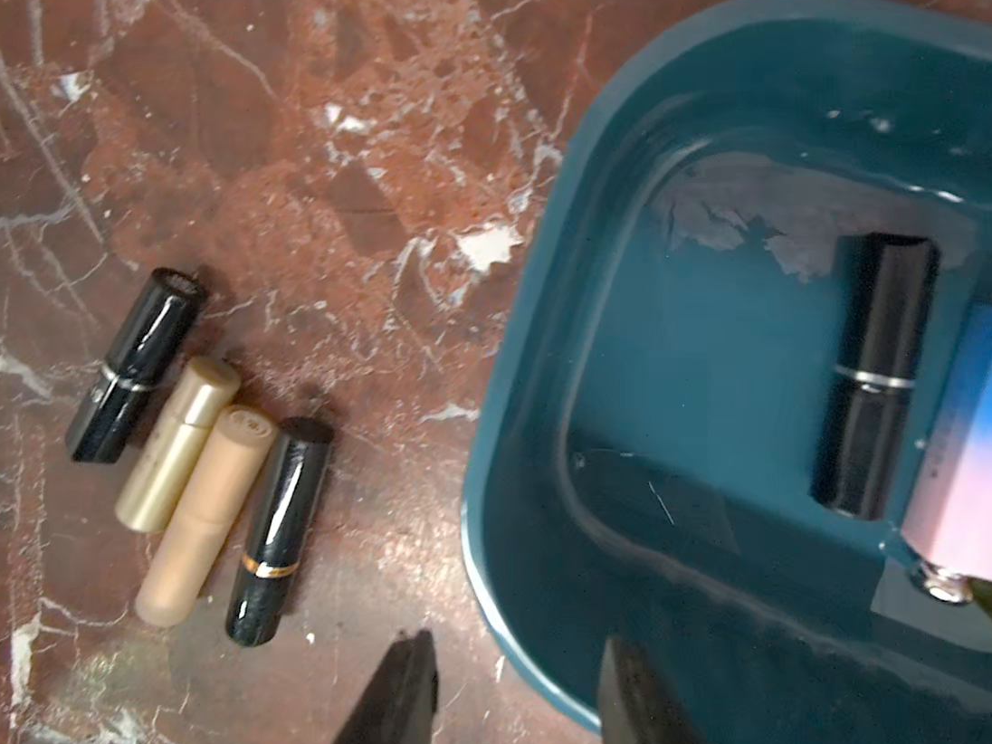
gap between jaw tips and the storage box seen at x=603, y=148? Use a full sentence.
Answer: The gap from the gripper tips to the storage box seen at x=603, y=148 is around 3.9 inches.
